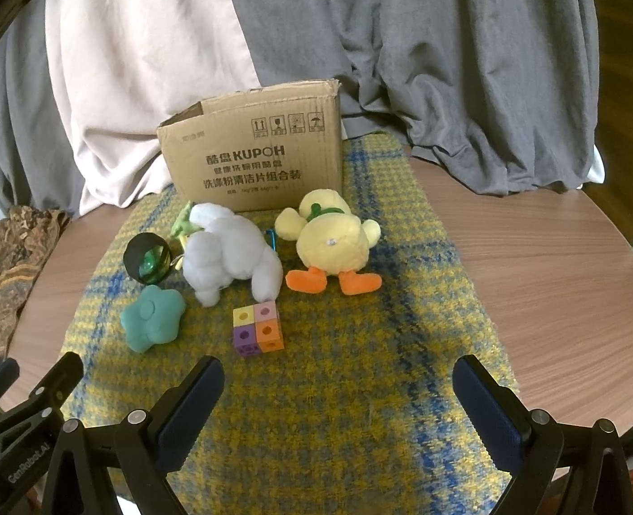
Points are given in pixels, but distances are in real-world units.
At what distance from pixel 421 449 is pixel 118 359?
301mm

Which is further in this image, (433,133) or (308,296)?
(433,133)

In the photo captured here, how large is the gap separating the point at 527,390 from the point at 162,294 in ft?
1.18

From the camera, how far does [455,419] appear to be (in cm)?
15.9

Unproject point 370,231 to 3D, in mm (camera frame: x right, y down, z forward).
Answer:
(56, -28, 287)

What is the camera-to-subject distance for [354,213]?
1.152 ft

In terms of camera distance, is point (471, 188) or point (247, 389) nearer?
point (247, 389)

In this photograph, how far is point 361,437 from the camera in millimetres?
164

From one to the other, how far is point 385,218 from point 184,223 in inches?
10.22

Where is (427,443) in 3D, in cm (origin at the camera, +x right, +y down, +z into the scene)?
(7.6, 13.0, 15.2)

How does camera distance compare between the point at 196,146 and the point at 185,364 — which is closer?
the point at 185,364

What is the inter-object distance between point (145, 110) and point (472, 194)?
2.004 feet

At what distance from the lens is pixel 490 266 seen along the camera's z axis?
27.0cm

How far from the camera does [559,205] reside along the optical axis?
13.66 inches

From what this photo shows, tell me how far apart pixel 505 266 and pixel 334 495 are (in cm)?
28.9

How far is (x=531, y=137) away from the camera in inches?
13.05

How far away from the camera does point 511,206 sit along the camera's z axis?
34.9 cm

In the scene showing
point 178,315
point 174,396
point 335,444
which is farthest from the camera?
point 178,315

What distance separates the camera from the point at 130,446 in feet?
0.15

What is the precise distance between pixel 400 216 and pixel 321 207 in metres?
0.12

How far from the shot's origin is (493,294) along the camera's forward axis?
0.24 meters

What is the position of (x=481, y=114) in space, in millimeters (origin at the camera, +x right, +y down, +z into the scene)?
(287, -264, 386)

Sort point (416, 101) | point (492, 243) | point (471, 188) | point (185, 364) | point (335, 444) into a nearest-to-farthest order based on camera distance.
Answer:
point (335, 444) → point (185, 364) → point (492, 243) → point (471, 188) → point (416, 101)
